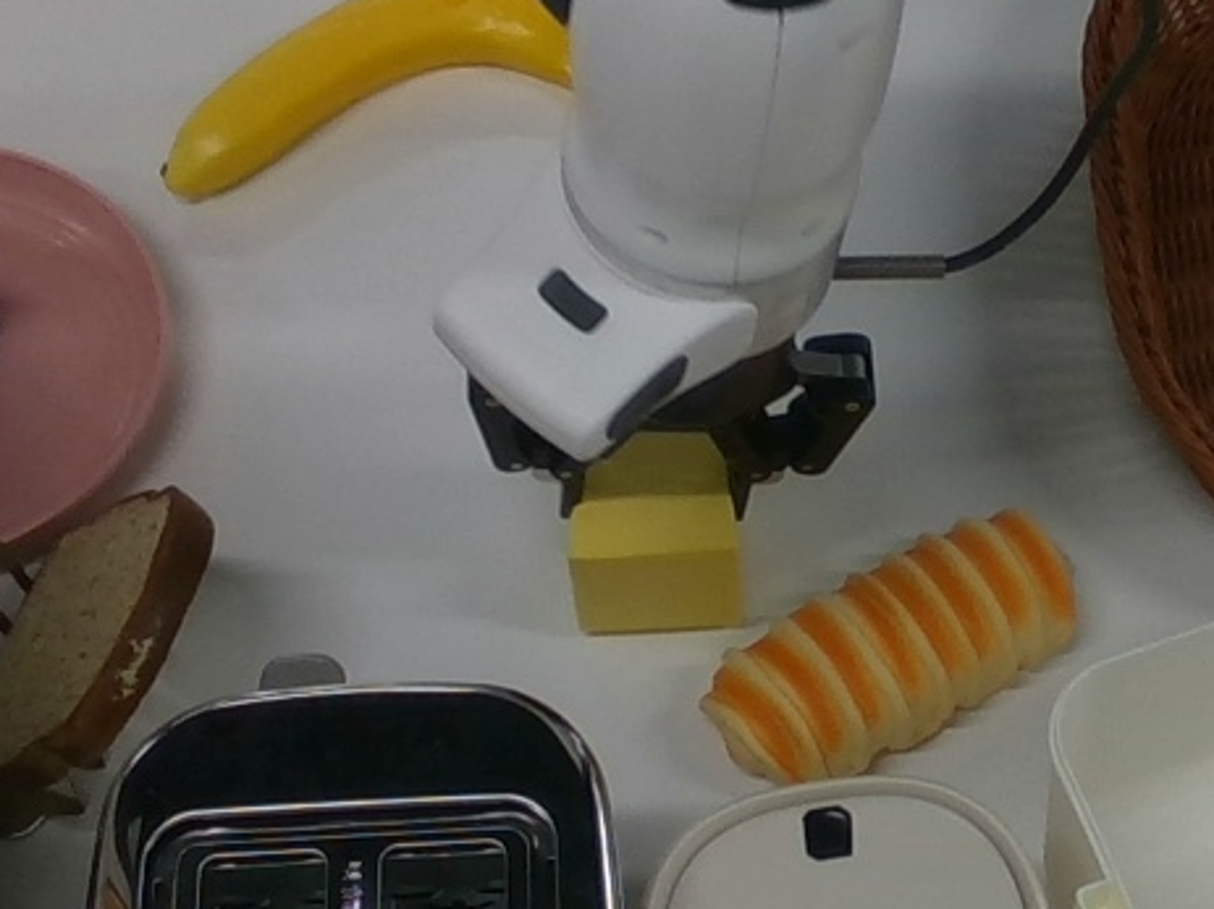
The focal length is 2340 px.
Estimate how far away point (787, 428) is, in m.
0.850
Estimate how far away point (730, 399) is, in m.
0.750
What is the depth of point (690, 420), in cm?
75.6
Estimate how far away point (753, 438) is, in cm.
82.4
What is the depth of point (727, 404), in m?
0.752
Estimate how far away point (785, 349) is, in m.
0.746
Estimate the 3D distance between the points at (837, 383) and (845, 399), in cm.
0.7
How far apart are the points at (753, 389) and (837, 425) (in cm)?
7.4
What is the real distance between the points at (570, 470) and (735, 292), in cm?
18.7
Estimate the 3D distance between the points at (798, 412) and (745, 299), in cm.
17.8
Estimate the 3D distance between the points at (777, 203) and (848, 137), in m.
0.028
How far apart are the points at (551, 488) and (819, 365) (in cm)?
12.2
